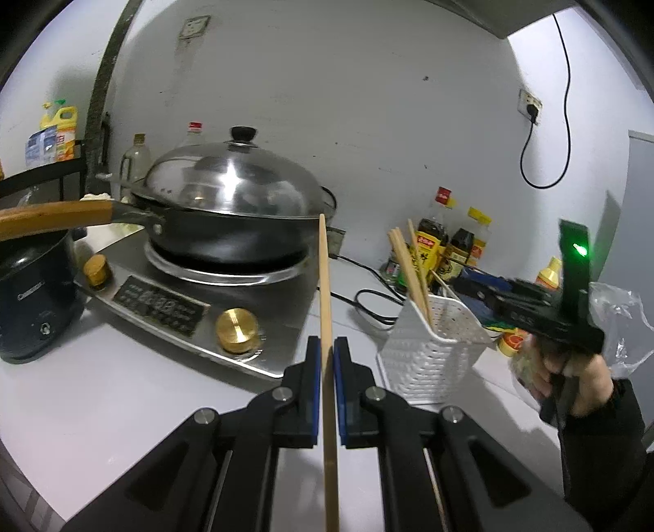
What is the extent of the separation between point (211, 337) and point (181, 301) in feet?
0.20

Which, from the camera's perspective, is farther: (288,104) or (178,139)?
(178,139)

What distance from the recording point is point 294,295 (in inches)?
12.15

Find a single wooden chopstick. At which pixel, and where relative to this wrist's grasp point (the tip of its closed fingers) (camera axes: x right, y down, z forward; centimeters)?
[326,295], offset (0.2, -2.5, 1.8)

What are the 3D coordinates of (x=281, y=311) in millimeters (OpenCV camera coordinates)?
(-47, 35, 275)

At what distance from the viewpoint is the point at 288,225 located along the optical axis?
0.900 ft

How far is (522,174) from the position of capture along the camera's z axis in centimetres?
50.0

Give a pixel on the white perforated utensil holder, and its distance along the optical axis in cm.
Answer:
[433, 360], 24.8 cm

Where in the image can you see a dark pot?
(33, 303)

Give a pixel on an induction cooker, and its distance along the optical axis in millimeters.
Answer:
[196, 295], 259 millimeters

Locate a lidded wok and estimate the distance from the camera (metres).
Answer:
(229, 209), 0.246 metres

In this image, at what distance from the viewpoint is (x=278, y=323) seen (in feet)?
0.84

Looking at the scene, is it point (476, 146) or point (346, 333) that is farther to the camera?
point (476, 146)

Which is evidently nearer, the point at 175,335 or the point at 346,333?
the point at 175,335

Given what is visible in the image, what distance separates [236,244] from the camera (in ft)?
0.86

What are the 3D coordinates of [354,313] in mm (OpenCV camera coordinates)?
(56, 62, 455)

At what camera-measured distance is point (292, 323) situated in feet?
0.86

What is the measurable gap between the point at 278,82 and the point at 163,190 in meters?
0.47

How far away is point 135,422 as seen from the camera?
0.552 ft

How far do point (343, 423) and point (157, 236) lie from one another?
283mm

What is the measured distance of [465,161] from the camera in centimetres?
52.3

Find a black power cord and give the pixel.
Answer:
(368,299)

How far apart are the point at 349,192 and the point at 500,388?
0.55m
